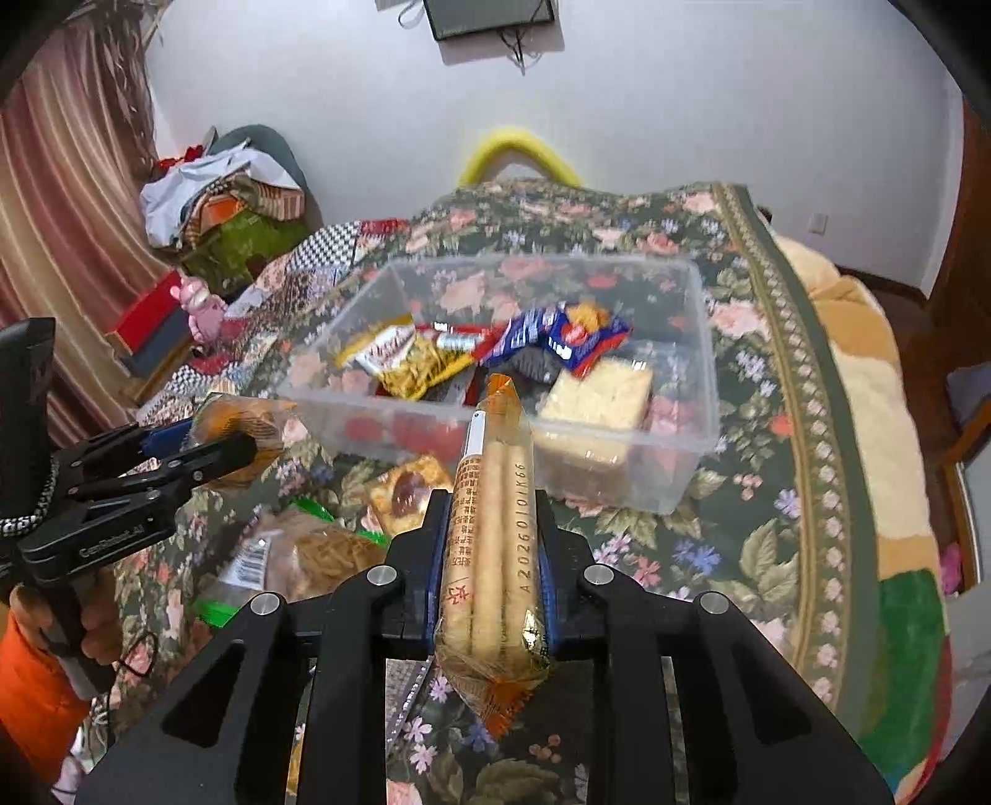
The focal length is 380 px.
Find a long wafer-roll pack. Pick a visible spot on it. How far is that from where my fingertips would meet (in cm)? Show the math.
Where the fingertips would meet: pixel (487, 516), depth ≈ 12.9 cm
Long wafer-roll pack: pixel (496, 533), depth ≈ 8.6 cm
Forward = object depth - fingertip depth = 8.6 - 12.9 = -4.3 cm
Right of the fingertips ≈ 0.2 cm
Down from the fingertips ≈ -0.8 cm
Distance = sqrt(forward^2 + right^2 + down^2) = sqrt((-4.3)^2 + 0.2^2 + (-0.8)^2) = 4.4 cm
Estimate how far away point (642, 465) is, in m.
0.162
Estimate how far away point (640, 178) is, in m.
1.119
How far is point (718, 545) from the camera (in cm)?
16.6
